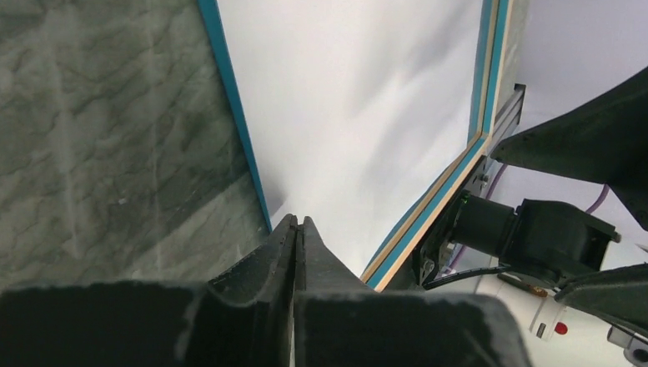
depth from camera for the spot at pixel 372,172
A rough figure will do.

Around 26cm.

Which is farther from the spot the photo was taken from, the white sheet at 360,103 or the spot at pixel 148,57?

The white sheet at 360,103.

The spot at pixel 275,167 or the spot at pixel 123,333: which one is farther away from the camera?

The spot at pixel 275,167.

